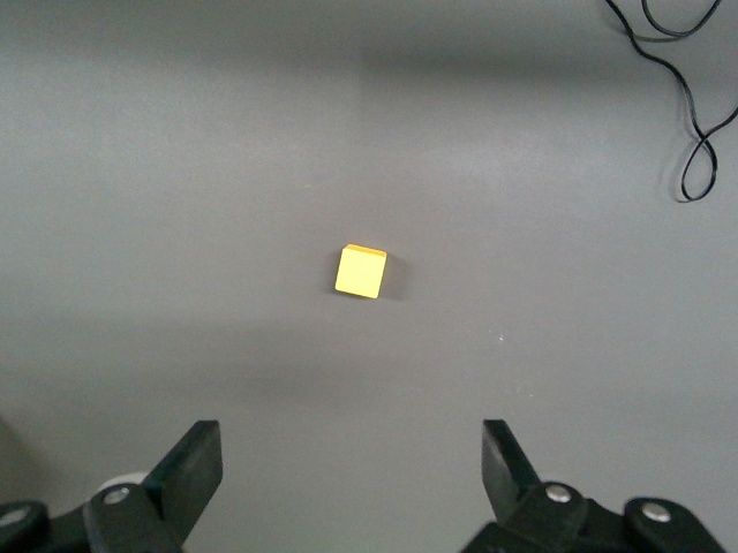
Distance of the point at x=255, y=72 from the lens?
0.532 metres.
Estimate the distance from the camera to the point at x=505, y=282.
0.556 metres.
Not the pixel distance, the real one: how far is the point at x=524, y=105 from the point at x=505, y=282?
0.213 metres.
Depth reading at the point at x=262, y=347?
0.587 metres.
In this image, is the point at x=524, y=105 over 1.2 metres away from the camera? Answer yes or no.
No.
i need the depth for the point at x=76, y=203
0.569 metres.
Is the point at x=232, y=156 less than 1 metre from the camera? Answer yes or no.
Yes.
